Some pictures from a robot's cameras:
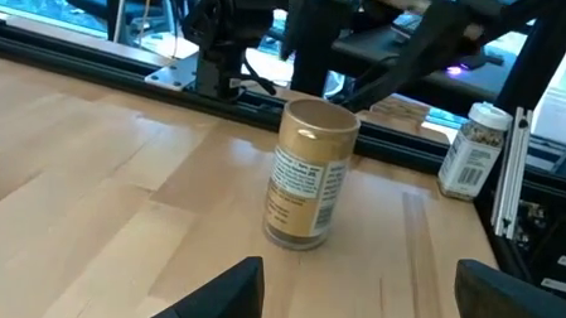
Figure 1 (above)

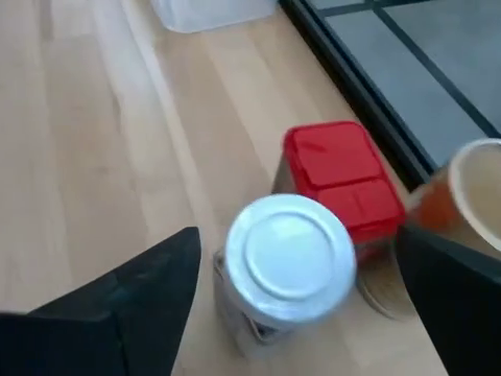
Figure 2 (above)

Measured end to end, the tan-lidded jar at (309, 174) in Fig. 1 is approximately 0.122 m.
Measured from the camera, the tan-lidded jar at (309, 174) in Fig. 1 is 0.296 m away.
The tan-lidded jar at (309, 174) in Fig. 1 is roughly 0.053 m across.
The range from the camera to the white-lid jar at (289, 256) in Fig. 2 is 0.110 m.
